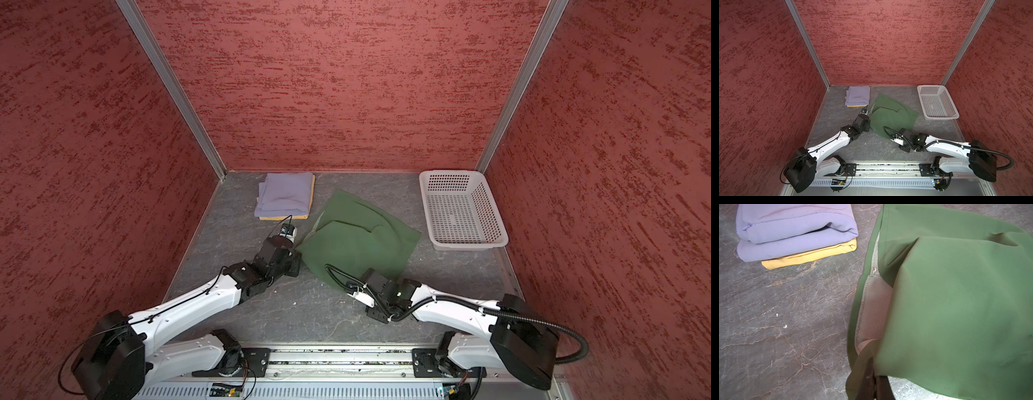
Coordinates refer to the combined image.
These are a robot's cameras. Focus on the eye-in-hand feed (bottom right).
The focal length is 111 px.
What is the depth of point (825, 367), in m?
0.181
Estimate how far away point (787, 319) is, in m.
0.205
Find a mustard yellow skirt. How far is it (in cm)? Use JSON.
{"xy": [814, 254], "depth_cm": 23.0}
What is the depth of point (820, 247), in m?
0.209
